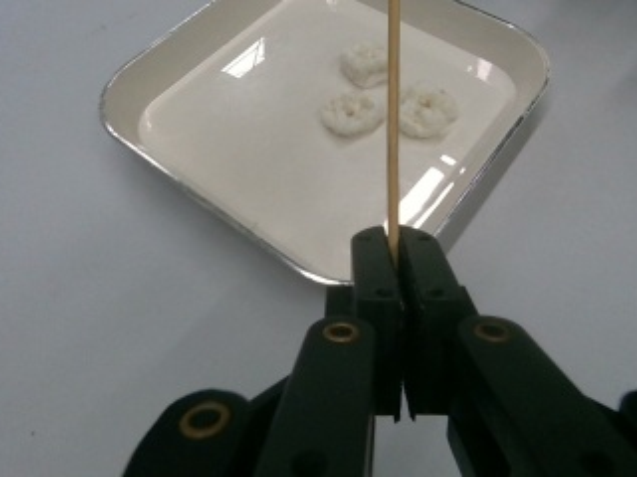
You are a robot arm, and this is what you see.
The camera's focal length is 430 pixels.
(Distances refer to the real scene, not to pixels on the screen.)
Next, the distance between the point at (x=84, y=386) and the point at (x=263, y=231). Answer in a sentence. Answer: The point at (x=84, y=386) and the point at (x=263, y=231) are 79 mm apart.
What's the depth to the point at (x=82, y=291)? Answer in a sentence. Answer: In camera coordinates, the point at (x=82, y=291) has a depth of 163 mm.
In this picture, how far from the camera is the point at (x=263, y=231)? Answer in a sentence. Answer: The point at (x=263, y=231) lies at roughly 167 mm from the camera.
